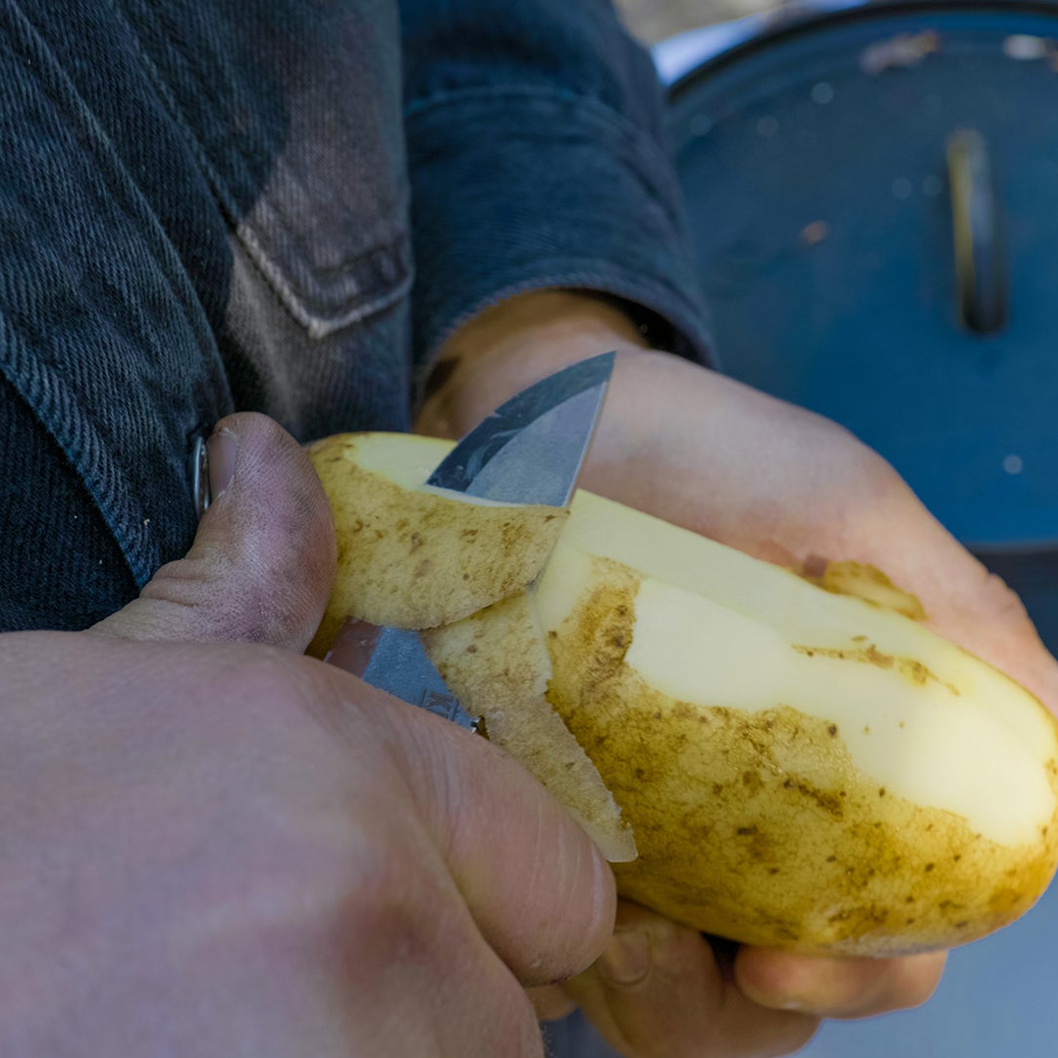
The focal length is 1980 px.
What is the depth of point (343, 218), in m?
0.442
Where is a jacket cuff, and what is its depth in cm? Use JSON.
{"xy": [547, 214], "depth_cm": 51.9}
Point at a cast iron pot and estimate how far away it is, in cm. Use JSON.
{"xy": [1054, 290], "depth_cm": 59.8}
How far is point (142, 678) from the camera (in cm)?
31.6
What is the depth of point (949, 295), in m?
0.599
